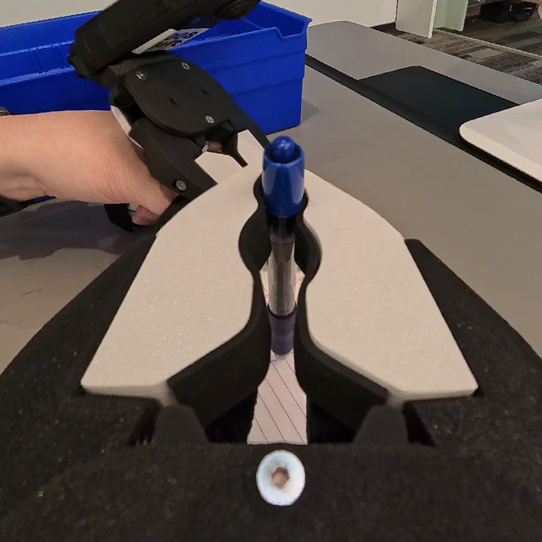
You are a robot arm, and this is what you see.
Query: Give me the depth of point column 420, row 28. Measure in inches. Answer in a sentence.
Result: The scene depth at point column 420, row 28 is 114.3 inches.
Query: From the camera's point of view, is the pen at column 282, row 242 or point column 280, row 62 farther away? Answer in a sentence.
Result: When point column 280, row 62 and the pen at column 282, row 242 are compared by camera distance, the farther is point column 280, row 62.
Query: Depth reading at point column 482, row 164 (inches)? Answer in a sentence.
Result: Relative to the camera, point column 482, row 164 sits at a depth of 12.4 inches.
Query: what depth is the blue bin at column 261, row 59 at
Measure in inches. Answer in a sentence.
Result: The distance from the camera to the blue bin at column 261, row 59 is 12.5 inches.
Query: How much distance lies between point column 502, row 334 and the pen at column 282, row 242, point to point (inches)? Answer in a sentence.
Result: The 3D distance between point column 502, row 334 and the pen at column 282, row 242 comes to 2.5 inches.
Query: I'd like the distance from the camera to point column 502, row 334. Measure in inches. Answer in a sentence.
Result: The camera's distance to point column 502, row 334 comes out to 2.9 inches.
